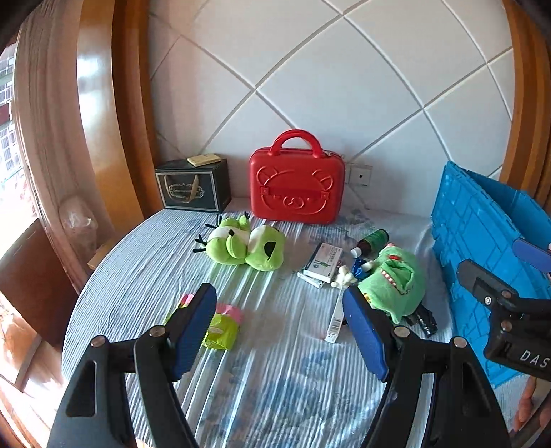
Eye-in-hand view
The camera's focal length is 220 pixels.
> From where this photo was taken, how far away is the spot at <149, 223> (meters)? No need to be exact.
It's 0.70 m away.
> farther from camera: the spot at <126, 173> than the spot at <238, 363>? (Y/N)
Y
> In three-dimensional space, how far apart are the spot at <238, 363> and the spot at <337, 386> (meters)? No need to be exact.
About 0.18 m apart.
